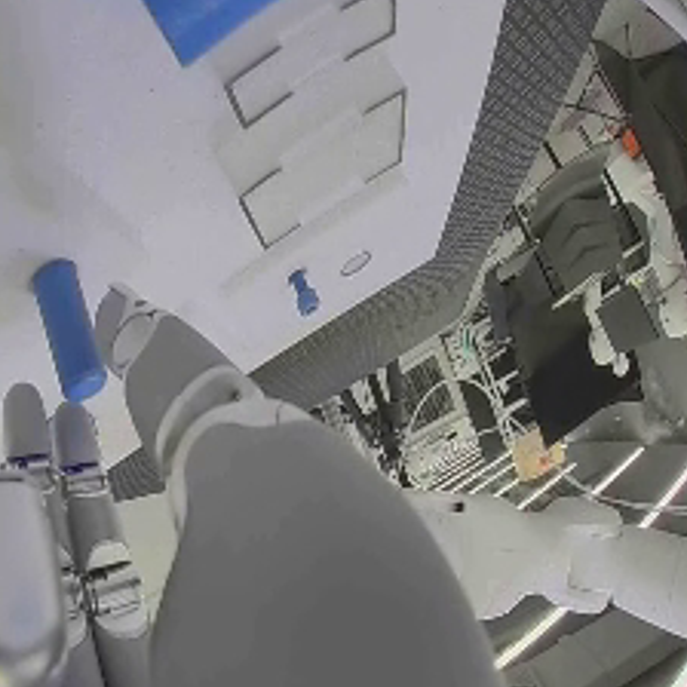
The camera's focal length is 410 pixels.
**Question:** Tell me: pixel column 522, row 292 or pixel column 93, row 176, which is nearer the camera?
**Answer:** pixel column 93, row 176

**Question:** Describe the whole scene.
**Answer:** A robotic hand with grey and white fingers reaches over a white surface that holds a few blue items and has dark outlines marked on it. Beyond the edge of the surface is a cluttered room with dark equipment, cables and bright strips of light. The view is tilted.

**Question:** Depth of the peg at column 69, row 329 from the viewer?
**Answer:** approximately 11.6 centimeters

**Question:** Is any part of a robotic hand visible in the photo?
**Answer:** Yes, robotic fingers can be seen in the photo.

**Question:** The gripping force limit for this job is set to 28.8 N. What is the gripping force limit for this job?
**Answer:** 28.8 N

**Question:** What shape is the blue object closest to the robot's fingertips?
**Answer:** A cylinder

